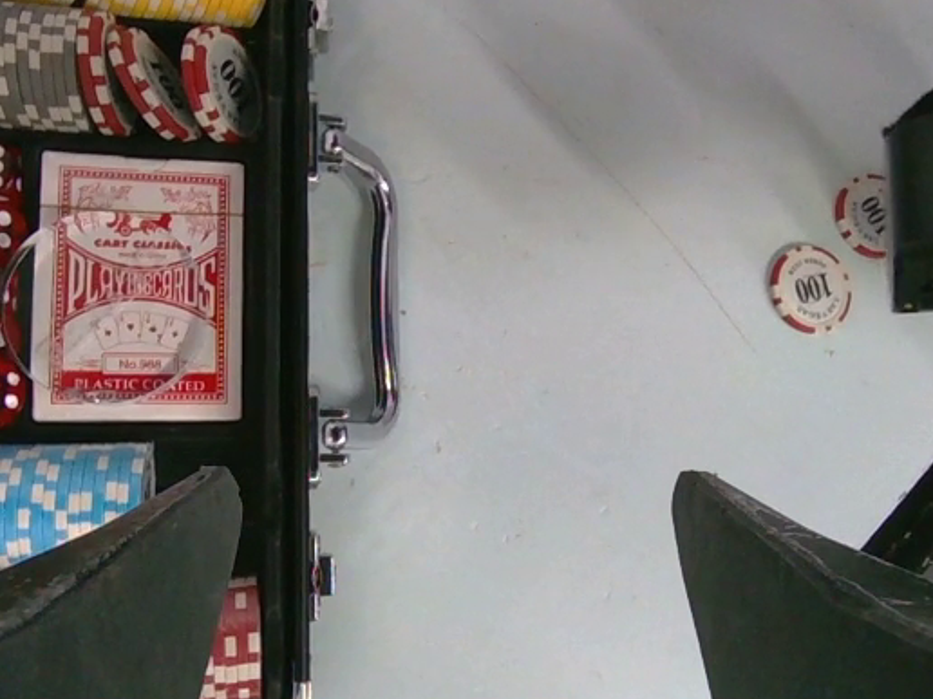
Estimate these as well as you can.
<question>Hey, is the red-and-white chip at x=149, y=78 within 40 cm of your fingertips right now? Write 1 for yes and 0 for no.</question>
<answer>1</answer>
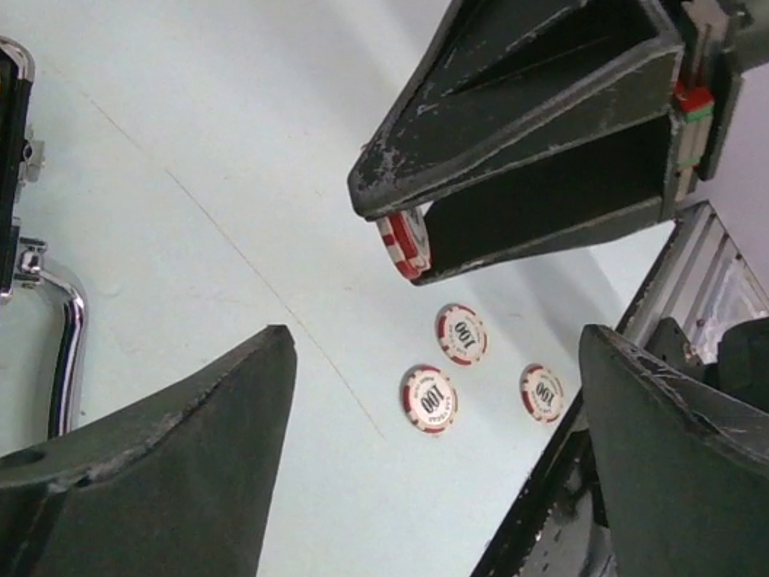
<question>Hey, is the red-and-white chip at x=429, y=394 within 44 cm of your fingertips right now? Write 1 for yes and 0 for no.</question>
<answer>1</answer>
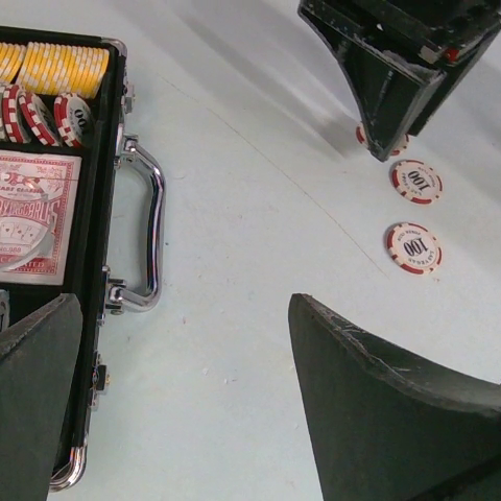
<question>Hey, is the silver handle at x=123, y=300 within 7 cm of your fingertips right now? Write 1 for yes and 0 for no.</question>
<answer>0</answer>
